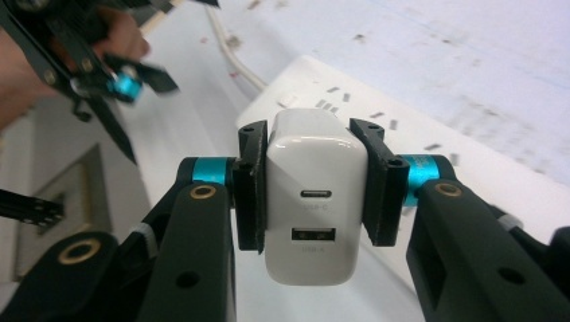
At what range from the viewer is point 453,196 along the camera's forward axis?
73mm

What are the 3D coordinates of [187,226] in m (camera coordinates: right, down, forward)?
(-0.021, 0.014, 0.063)

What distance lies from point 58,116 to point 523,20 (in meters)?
2.598

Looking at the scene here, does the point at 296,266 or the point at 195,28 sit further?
the point at 195,28

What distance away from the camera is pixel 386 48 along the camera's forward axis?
0.840 feet

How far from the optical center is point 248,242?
3.45 inches

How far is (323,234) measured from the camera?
9.7 cm

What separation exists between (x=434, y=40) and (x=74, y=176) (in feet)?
6.365

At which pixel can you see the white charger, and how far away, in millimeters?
(316,201), 94 millimeters

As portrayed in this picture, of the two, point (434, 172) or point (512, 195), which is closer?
point (434, 172)

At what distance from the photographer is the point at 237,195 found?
83mm

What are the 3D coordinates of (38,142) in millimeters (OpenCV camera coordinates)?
(-1720, -124, 2025)

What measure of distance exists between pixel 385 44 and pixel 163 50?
1.023ft

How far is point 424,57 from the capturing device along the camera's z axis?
0.778 ft

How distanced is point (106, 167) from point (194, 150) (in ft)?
5.027

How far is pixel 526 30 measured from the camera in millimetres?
212

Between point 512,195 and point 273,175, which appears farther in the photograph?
point 512,195

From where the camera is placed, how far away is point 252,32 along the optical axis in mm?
348
